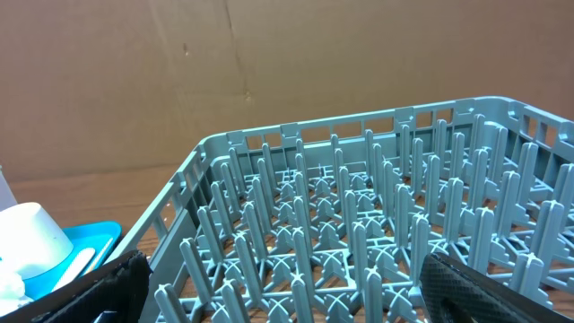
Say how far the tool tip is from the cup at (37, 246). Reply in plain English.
It measures 445 mm.
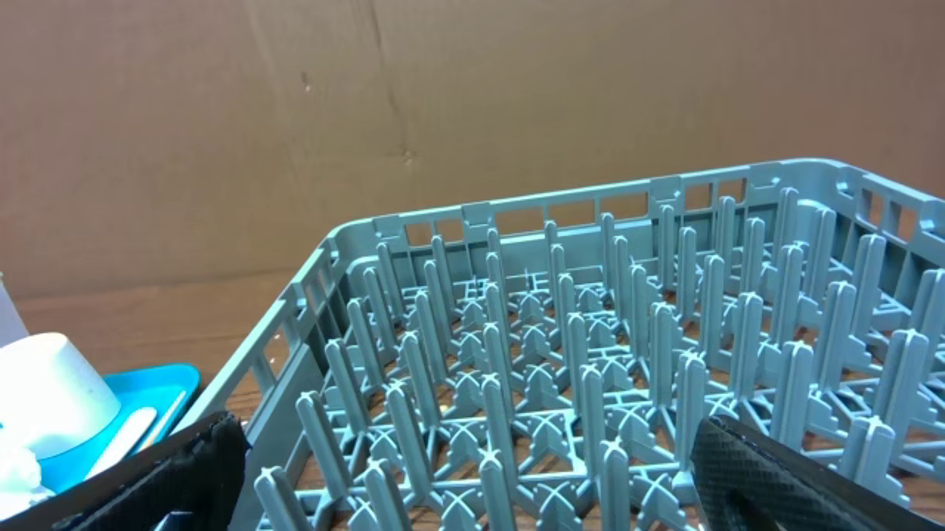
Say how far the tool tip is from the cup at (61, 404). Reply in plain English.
It measures 445 mm.
